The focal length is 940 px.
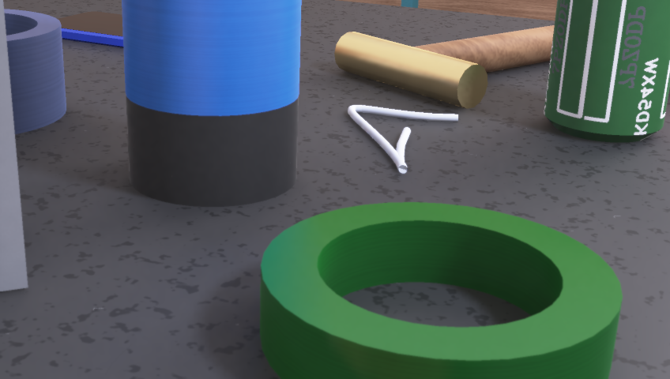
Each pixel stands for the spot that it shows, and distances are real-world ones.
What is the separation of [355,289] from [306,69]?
32.8 cm

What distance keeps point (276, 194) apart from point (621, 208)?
5.98 inches

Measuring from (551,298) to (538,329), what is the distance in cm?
4.6

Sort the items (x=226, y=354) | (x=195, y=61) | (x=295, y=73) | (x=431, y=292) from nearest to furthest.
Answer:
(x=226, y=354) → (x=431, y=292) → (x=195, y=61) → (x=295, y=73)

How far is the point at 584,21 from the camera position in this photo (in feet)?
1.591

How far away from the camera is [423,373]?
0.243 m

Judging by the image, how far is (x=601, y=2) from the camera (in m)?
0.476

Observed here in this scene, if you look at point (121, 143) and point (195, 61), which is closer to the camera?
point (195, 61)

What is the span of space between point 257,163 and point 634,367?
0.178m

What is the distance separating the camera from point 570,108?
1.648 feet

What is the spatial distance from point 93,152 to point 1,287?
14.9cm

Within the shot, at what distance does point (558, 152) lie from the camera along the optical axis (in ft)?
1.586

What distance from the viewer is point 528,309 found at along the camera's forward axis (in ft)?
1.037

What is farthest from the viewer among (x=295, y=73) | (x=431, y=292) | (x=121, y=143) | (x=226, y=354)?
(x=121, y=143)

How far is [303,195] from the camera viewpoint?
41.2 cm

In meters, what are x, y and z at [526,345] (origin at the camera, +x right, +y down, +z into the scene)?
(0.051, 0.041, 0.249)

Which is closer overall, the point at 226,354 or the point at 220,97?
the point at 226,354

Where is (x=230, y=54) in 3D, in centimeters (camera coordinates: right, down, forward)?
(-4.2, -5.4, 37.4)

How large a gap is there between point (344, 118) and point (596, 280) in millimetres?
259

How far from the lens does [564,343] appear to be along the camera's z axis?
0.822 feet

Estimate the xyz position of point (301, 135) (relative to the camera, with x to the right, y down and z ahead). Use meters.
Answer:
(-0.018, -0.029, 0.494)

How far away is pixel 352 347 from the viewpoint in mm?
248
